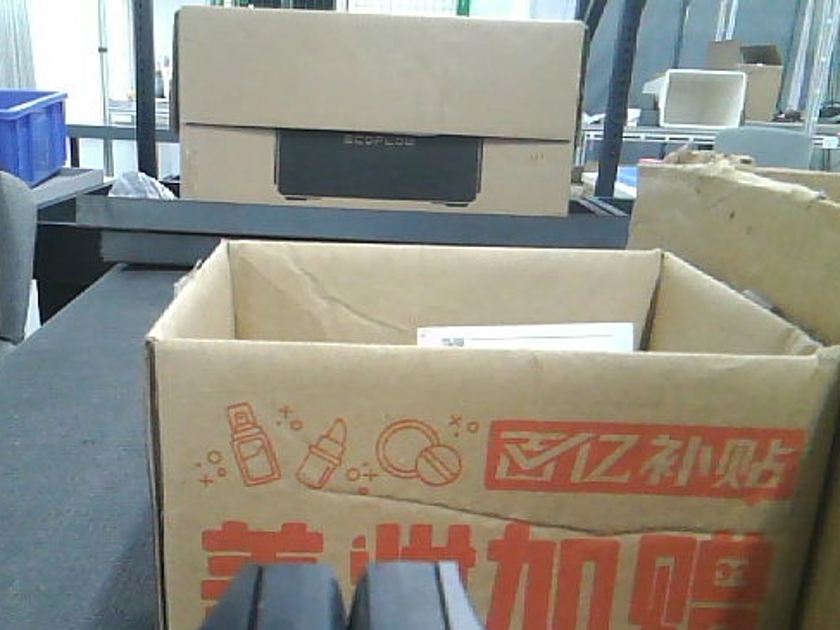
Of the black label and the red-printed carton, the one farther from the camera is the black label.
The distance between the lens and the large box is 27 cm.
The black label measures 8 cm across.
The longest visible dimension of the black label is 26 cm.
